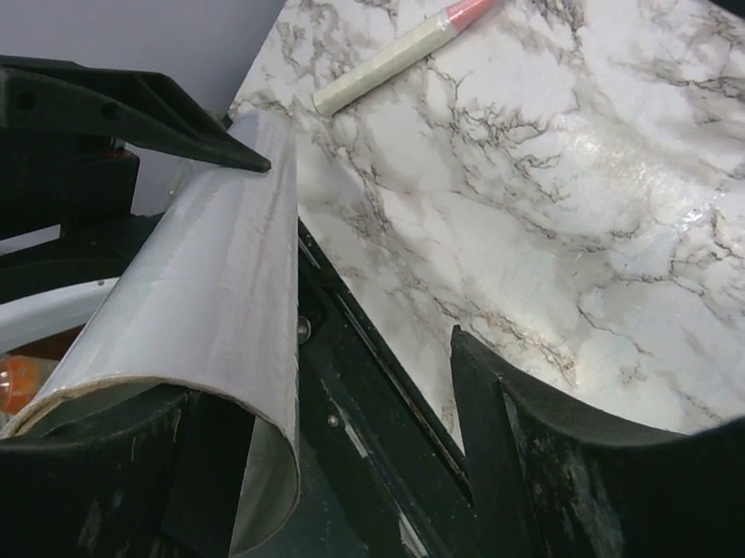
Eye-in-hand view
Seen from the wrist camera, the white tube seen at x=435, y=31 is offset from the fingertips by 0.061 meters to the right.
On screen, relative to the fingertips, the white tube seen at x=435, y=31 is higher.
